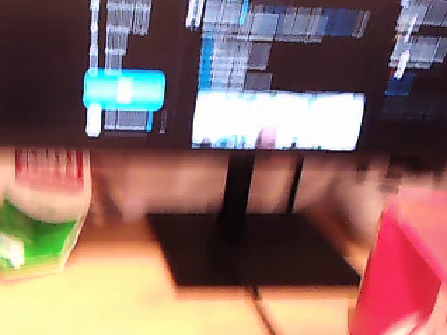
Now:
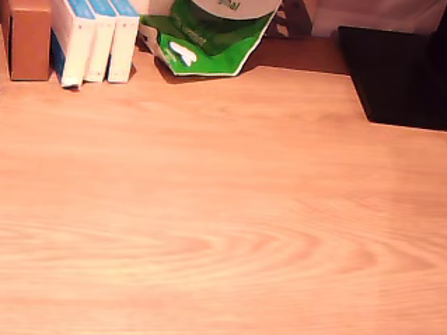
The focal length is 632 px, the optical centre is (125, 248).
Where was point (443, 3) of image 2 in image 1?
[223, 186]
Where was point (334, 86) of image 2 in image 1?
[145, 270]
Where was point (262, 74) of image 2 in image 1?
[84, 266]
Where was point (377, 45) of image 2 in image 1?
[178, 226]
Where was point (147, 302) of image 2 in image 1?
out of view
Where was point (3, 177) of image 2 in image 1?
out of view
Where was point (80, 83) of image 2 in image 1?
out of view
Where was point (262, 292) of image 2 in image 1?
out of view
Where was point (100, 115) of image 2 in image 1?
out of view
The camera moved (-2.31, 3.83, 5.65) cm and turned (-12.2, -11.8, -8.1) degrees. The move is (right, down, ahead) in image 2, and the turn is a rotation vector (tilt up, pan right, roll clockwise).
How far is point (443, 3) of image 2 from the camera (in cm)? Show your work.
Match in image 1: (223, 186)
Lens distortion: small
Corrected for the turn = (223, 186) rotated by (12.2, 11.8, 8.1) degrees = (389, 63)
Parallax in y = 63 − 3 = 60 px
Pixels from centre = 63 − 248 = -185 px
Depth = (focal length × move down − pixels from centre × move ahead) ÷ parallax = (632 × 3.83 − (-185) × 5.65) ÷ 60 = (2420.56 − (-1045.25)) ÷ 60 = 3465.81 ÷ 60 = 57.8 cm
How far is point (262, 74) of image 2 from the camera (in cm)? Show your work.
Match in image 1: (84, 266)
Lens distortion: small
Corrected for the turn = (84, 266) rotated by (12.2, 11.8, 8.1) degrees = (223, 133)
Parallax in y = 133 − 74 = 59 px
Pixels from centre = 133 − 248 = -115 px
Depth = (focal length × move down − pixels from centre × move ahead) ÷ parallax = (632 × 3.83 − (-115) × 5.65) ÷ 59 = (2420.56 − (-649.75)) ÷ 59 = 3070.31 ÷ 59 = 52.0 cm
